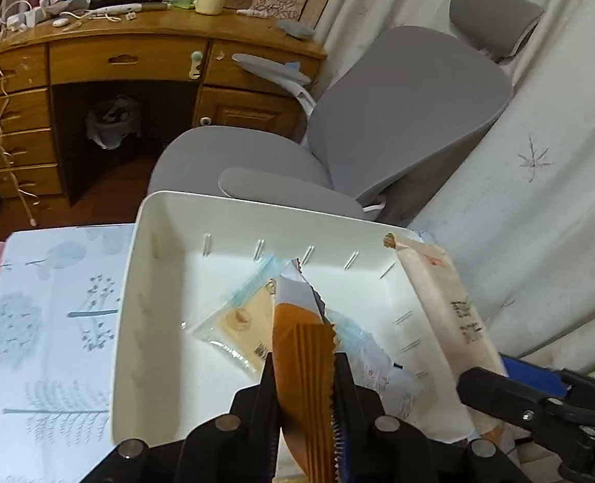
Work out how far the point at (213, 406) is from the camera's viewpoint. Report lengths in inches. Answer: 10.1
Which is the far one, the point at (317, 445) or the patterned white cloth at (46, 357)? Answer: patterned white cloth at (46, 357)
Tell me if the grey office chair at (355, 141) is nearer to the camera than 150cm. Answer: Yes
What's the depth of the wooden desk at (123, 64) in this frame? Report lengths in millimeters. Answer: 711
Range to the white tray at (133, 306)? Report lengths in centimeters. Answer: 23.6
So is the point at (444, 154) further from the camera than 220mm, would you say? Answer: Yes
